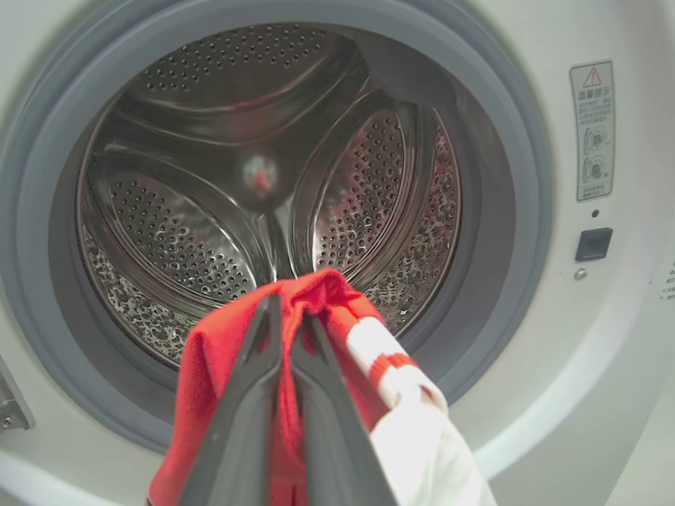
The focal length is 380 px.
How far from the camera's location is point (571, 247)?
0.250 m

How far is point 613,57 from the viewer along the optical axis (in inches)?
8.26

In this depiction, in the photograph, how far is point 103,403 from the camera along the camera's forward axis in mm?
209

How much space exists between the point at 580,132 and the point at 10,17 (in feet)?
0.934

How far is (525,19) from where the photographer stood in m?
0.196

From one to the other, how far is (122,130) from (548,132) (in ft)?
1.315

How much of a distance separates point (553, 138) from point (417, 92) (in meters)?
0.079

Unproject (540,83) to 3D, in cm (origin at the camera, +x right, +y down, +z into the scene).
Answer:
(10.4, -8.8, 21.0)

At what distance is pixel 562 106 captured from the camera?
0.712 ft

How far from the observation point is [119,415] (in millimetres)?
217

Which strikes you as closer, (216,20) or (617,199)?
(216,20)

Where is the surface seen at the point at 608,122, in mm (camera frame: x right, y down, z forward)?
(147, -72, 225)

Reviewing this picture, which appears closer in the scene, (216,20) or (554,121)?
(216,20)

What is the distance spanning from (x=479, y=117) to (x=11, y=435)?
0.342m

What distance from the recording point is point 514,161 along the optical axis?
0.741ft

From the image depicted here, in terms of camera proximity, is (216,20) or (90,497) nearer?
(216,20)

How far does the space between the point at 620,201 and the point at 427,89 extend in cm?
13.4

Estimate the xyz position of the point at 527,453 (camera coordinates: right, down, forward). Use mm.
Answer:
(135, 144, 282)

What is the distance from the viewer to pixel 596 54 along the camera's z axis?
208 mm

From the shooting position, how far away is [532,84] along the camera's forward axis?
209 millimetres

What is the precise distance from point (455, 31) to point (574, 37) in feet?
0.203
